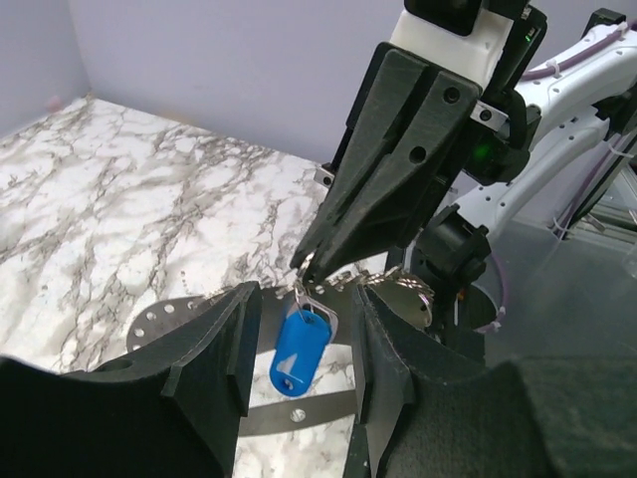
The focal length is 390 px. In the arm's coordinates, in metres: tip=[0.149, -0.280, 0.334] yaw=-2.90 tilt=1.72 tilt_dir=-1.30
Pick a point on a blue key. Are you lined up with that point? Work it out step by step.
Blue key: pixel (304, 336)
Spot straight below the gripper: (291, 359)
Gap right in the picture ≈ 0.003 m
Gap up in the picture ≈ 0.005 m
Picture right, in the arm's axes = (cos(yaw), sin(yaw)) = (cos(-2.90), sin(-2.90)) = (-0.971, -0.239)
Picture up, in the arm's axes = (-sin(yaw), cos(yaw)) = (0.239, -0.971)
Move = gap right × picture right + gap up × picture up = 0.003 × (-0.971, -0.239) + 0.005 × (0.239, -0.971) = (-0.002, -0.006) m
New position = tip + move = (0.149, -0.280) + (-0.002, -0.006) = (0.147, -0.286) m
Distance to move = √((-0.002)² + (-0.006)²) = 0.006 m
Lined up (within 0.02 m)? 0.006 < 0.02, so yes
